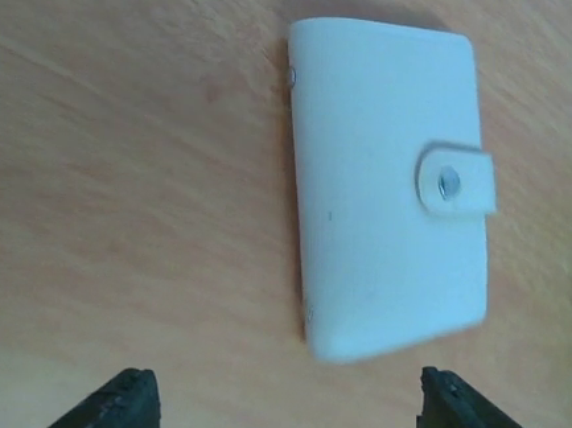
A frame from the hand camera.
Give the depth of point (325, 427) relative to the camera. Roughly is fine. Tell me briefly. From the lens, point (325, 427) is about 7 inches away.
For the log: distance between point (342, 420) and point (461, 32)? Roughly is fine. Tell me briefly. A string stretched from point (342, 420) to point (461, 32) would measure 6 inches.
Report the depth value at point (440, 268). Roughly is fine. Tell me briefly. In camera coordinates, point (440, 268) has a depth of 7 inches.
Between point (461, 32) and point (192, 196), which is at greater depth? Tell me briefly. Of the two, point (461, 32) and point (192, 196), the farther is point (461, 32).
How far is point (440, 268) located from point (106, 118)? Roughly is fine. Tell me briefly. As the crow flies, point (440, 268) to point (106, 118) is 5 inches.
